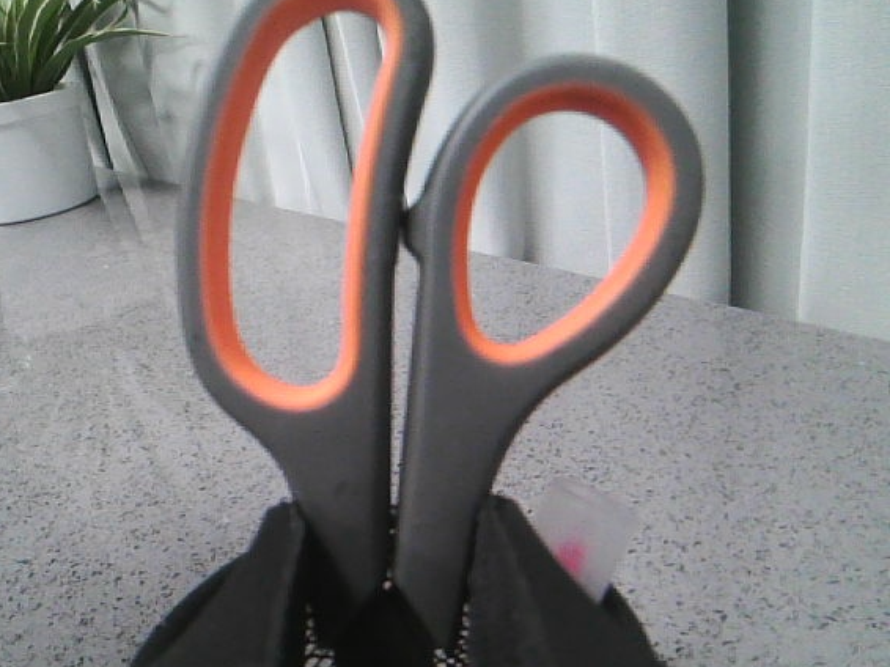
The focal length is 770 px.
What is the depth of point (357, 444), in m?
0.113
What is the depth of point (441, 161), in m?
0.123
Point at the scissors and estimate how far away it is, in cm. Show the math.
Pixel: (475, 389)
Edge pixels: (178, 249), (561, 381)
Apparent size = √((561 - 178)² + (381 - 249)²) = 405 px
Actual size ≈ 6.2 cm
Distance = focal length × actual size / apparent size = 770 × 6.2 / 405 = 11.8 cm
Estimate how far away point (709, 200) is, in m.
0.430
